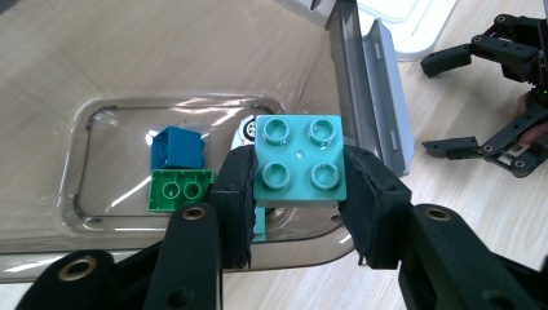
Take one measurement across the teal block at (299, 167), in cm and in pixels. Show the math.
Real span: about 3.4 cm
Edge pixels: (297, 115), (301, 206)
Span in pixels = sqrt((301 - 297)^2 + (206 - 115)^2) = 91 px
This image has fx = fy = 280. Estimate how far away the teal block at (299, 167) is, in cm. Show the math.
Distance from the camera = focal length * real span / span in pixels = 280 * 3.4 / 91 = 10.5 cm
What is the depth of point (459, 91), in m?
0.286
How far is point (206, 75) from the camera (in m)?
0.272
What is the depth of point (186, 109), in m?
0.262
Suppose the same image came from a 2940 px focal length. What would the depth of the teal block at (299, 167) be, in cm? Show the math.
Distance from the camera = focal length * real span / span in pixels = 2940 * 3.4 / 91 = 109.8 cm
